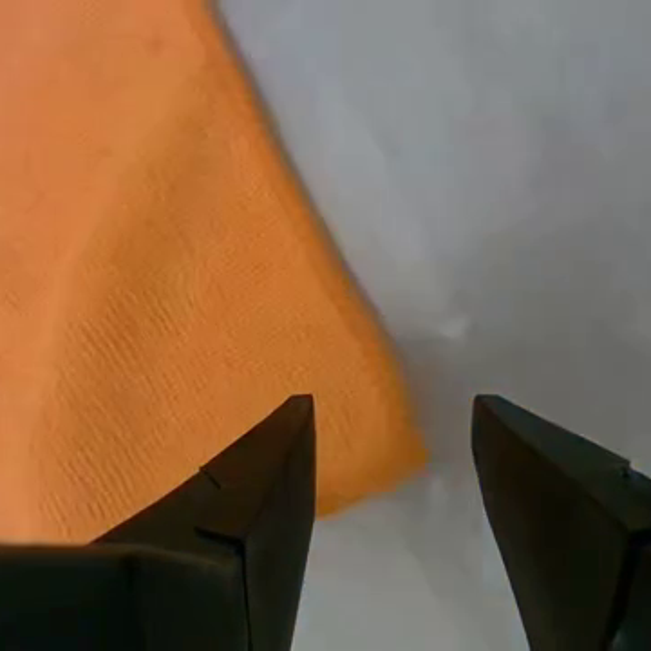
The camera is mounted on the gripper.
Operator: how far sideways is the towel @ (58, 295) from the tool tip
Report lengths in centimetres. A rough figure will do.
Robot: Left 8 cm.
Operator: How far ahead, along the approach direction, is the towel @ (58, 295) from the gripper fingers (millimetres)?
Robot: 46 mm.
